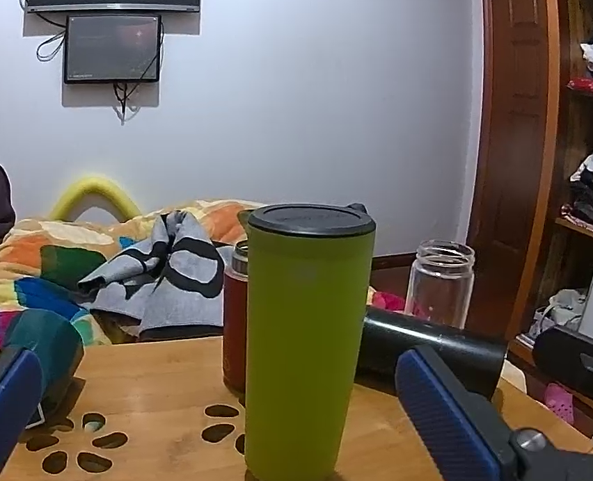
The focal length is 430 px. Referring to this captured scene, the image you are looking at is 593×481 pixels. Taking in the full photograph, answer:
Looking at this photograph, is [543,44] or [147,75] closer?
[147,75]

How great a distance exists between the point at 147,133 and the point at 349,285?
1739 millimetres

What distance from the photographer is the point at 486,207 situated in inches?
97.88

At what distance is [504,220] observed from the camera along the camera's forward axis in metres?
2.356

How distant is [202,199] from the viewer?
192.9 cm

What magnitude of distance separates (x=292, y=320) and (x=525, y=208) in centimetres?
241.5

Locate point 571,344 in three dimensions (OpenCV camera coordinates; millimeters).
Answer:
(102, 37, 129)

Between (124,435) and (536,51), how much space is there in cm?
256.0

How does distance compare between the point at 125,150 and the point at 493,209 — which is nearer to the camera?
the point at 125,150

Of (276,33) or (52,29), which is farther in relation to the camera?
(276,33)

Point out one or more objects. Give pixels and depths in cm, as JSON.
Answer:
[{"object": "tall green cup", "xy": [305, 344], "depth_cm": 20.3}]

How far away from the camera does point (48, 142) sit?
1.549 m

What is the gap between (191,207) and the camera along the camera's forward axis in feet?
3.915

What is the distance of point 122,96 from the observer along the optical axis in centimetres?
163.3

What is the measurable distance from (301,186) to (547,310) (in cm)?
130.1

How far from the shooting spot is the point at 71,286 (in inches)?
30.92

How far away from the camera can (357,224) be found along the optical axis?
20.2 cm

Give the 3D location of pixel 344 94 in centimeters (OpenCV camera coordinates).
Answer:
(25.9, -73.6, 208.0)
